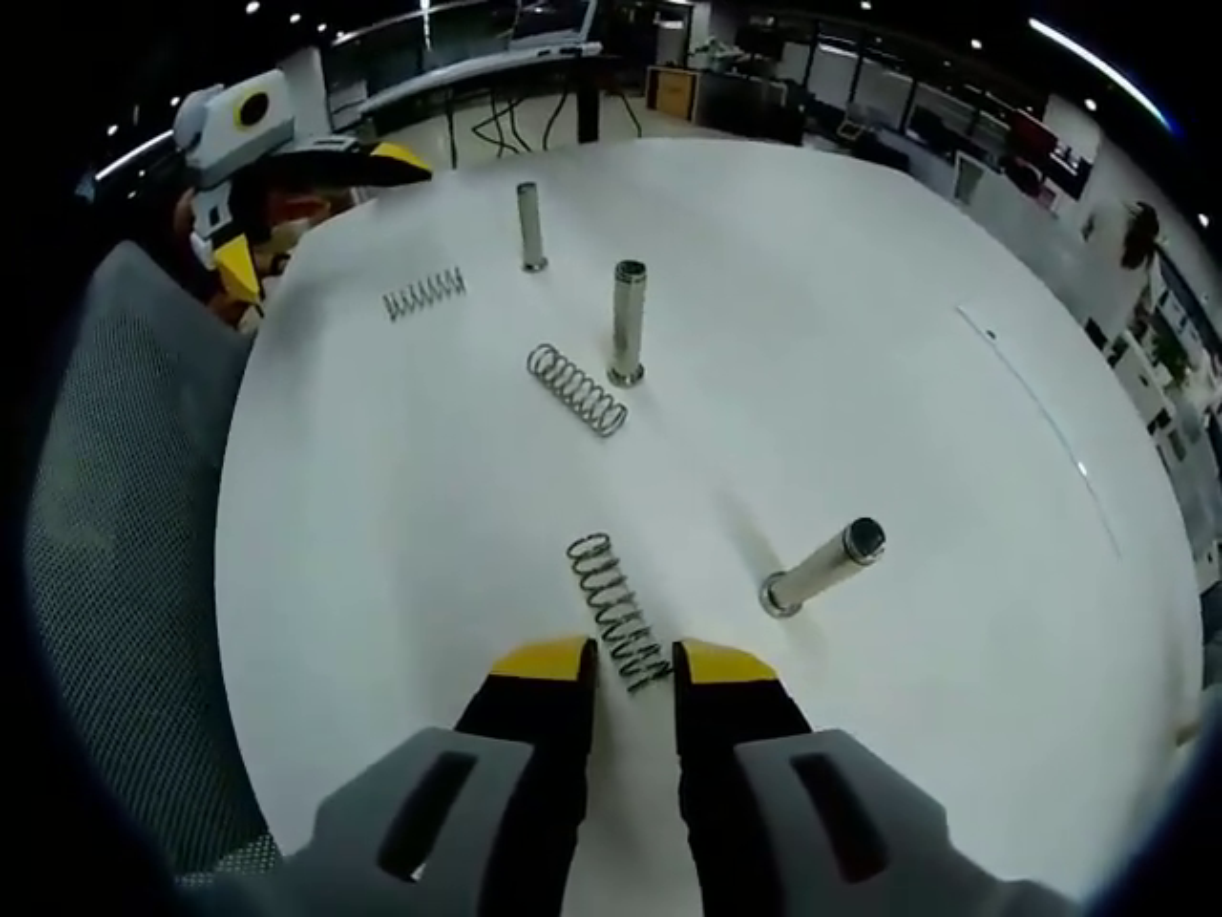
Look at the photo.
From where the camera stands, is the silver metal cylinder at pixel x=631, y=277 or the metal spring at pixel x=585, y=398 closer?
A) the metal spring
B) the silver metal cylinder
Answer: B) the silver metal cylinder
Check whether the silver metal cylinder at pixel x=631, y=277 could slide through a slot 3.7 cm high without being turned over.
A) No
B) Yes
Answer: A) No
